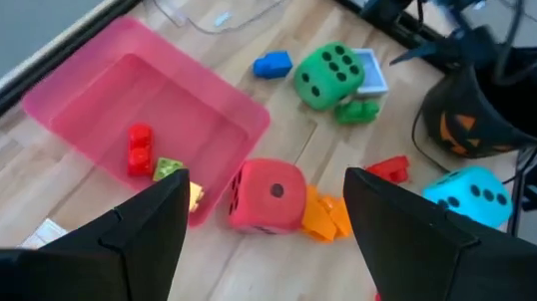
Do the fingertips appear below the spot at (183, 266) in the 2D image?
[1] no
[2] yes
[1] no

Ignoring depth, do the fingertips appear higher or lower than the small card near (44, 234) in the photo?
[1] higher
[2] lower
[1] higher

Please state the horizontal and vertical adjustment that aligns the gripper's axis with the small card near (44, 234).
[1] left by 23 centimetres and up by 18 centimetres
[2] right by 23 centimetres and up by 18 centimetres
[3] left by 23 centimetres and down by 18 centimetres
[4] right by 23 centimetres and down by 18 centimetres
[3] left by 23 centimetres and down by 18 centimetres

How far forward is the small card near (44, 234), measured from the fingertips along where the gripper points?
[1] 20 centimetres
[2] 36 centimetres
[1] 20 centimetres

